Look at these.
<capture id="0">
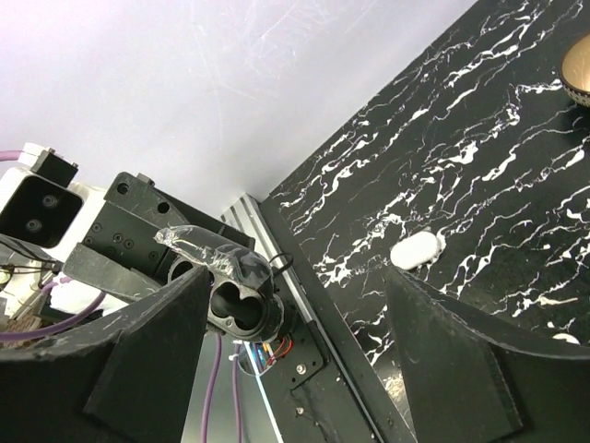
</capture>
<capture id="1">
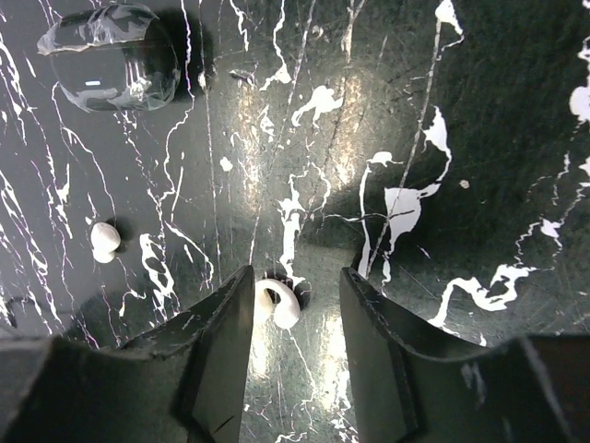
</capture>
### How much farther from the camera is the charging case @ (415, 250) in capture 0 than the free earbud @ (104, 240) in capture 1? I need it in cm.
27 cm

